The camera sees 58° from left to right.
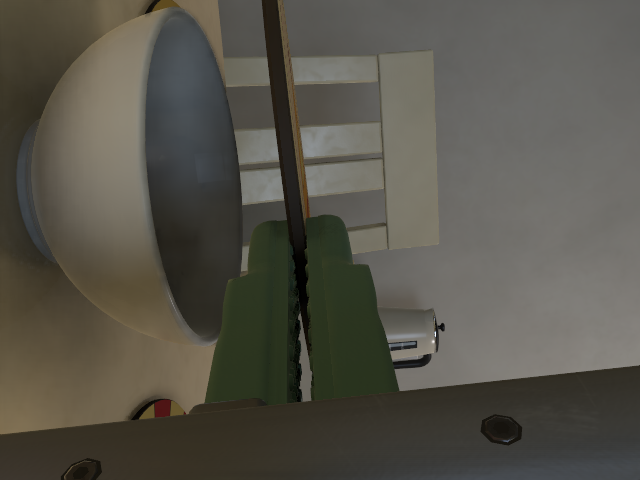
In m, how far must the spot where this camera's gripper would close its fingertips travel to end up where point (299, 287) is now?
0.015

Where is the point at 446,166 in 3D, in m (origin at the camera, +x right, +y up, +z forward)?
(0.376, 0.218, 1.722)

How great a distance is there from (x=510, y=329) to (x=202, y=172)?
170.7 centimetres

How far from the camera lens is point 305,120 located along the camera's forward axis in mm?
1720

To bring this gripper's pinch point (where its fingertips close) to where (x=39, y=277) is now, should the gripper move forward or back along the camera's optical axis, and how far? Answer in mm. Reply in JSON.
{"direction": "forward", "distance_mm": 46}

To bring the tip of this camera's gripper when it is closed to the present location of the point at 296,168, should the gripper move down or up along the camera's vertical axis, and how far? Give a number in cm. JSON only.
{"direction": "up", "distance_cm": 2.0}

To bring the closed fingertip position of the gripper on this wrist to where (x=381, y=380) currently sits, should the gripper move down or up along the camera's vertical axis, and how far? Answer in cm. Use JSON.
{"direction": "down", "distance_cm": 2.1}

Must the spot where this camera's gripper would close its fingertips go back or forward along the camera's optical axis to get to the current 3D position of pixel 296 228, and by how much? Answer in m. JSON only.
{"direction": "back", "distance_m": 0.018}

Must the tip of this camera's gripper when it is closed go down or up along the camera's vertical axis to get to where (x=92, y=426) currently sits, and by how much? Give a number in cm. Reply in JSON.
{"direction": "down", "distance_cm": 2.2}

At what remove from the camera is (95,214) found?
0.167m

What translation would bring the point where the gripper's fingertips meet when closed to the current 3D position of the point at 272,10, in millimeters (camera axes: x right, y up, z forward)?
(-7, 61, -15)

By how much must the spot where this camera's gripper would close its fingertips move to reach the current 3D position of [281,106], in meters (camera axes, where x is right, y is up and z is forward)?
(-0.004, 0.035, -0.022)

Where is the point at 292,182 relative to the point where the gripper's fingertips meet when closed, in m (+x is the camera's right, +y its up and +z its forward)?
(-0.002, 0.017, -0.021)

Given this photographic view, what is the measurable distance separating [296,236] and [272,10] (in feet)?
0.191

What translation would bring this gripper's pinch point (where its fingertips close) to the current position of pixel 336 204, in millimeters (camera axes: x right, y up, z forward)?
(56, 111, 1607)

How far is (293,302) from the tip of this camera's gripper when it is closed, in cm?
3.6

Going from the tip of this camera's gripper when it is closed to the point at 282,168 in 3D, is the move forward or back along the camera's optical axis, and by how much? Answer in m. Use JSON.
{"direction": "back", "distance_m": 0.021}

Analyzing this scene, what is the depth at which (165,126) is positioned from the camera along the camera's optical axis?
0.865 ft

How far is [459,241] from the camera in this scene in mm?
1770

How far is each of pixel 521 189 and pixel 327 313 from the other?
1.721 m
